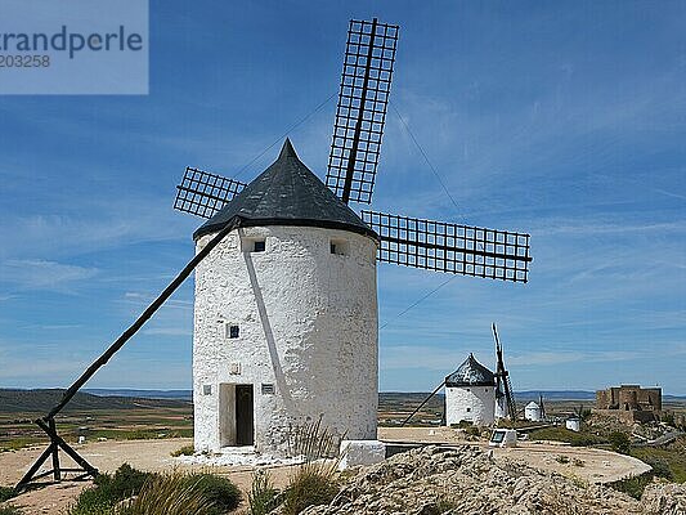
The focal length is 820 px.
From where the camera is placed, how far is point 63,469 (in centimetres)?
1653

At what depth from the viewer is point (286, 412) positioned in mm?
17935

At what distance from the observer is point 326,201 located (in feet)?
63.8

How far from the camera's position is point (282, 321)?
18059 millimetres

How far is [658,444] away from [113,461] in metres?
26.4

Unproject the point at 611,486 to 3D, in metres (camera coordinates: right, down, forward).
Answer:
(4.59, 3.90, 14.09)

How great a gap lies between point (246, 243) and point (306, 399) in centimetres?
372

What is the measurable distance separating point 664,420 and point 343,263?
133 ft

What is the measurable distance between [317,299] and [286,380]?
1901 mm

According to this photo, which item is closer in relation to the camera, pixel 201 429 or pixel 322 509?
pixel 322 509

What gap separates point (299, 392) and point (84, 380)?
4.51m

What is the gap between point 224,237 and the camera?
61.2 feet

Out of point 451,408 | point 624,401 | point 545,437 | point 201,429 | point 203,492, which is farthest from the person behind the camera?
point 624,401

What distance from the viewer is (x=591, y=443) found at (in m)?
28.7

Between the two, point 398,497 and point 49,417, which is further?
point 49,417

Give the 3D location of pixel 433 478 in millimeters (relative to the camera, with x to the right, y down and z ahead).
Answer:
(1212, 2970, 11097)

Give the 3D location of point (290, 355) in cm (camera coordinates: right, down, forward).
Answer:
(-115, 215, 1797)

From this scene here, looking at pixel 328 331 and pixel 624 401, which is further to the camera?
pixel 624 401

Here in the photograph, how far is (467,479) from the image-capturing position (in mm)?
10934

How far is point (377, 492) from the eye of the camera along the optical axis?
1080 centimetres

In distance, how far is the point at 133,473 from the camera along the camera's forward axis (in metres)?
14.0

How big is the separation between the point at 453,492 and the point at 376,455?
17.7 ft

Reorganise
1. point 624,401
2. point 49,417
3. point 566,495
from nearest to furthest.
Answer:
point 566,495 < point 49,417 < point 624,401
